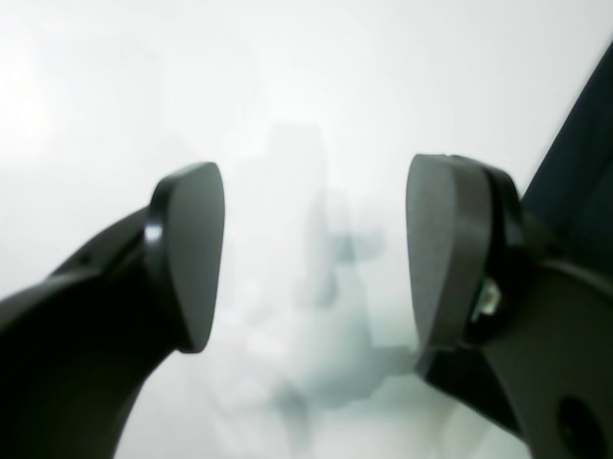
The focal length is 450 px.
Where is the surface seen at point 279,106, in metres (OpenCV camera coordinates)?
(-0.013, -0.060, 0.220)

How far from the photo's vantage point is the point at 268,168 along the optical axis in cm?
22.4

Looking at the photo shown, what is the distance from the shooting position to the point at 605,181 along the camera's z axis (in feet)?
0.752

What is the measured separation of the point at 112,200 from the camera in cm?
23.0

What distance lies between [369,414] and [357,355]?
0.034 meters

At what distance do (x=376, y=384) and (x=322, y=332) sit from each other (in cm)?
4.2

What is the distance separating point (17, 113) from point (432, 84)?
0.670 feet

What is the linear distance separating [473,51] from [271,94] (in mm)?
102

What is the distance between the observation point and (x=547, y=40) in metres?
0.218

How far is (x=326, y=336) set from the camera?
0.241 metres

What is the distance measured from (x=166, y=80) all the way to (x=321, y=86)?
0.075m

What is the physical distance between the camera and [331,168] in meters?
0.224

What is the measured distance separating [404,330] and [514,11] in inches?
6.78

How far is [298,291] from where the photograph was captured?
236 mm

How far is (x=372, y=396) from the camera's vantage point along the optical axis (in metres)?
0.247

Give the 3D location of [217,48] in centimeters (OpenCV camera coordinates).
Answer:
(-4.3, -8.8, 21.8)

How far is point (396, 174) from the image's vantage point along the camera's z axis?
22.6 cm

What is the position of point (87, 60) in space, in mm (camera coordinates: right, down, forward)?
(-105, -82, 219)
